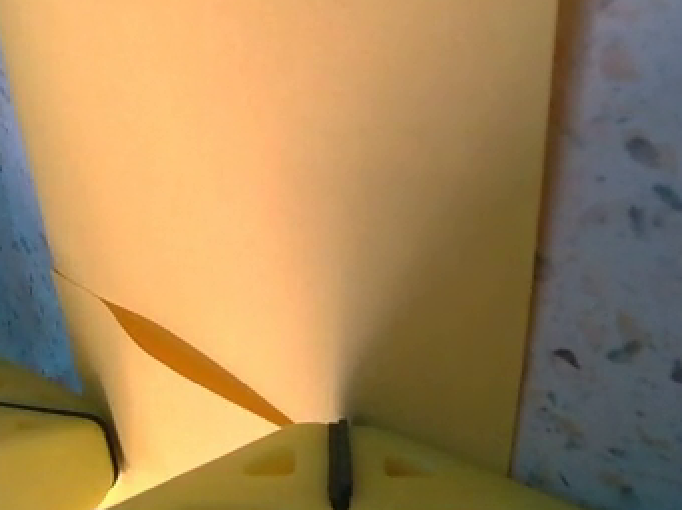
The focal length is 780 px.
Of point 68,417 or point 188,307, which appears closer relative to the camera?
point 188,307

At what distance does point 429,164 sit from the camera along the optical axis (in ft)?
0.23

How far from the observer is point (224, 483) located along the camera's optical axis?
0.250 feet

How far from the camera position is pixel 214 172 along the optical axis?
3.81 inches

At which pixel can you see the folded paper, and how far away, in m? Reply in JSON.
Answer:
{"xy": [270, 50], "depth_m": 0.081}

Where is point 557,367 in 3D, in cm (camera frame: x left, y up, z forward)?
(-1.9, -1.0, 7.0)

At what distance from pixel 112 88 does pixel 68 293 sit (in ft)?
0.18

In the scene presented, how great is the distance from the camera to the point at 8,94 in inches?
5.51

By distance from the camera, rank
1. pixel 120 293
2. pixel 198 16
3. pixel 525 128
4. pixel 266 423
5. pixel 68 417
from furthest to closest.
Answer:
pixel 68 417, pixel 120 293, pixel 266 423, pixel 198 16, pixel 525 128

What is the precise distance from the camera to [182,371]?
0.12m

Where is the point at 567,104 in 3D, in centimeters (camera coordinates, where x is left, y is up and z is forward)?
(-1.7, 1.2, 5.9)

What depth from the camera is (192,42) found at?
91mm

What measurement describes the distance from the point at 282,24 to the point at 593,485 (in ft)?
0.17

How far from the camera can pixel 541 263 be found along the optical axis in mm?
67

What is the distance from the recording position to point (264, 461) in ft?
0.27

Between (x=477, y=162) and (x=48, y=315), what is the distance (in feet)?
0.40

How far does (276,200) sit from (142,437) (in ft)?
0.24

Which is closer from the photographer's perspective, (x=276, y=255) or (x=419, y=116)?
(x=419, y=116)
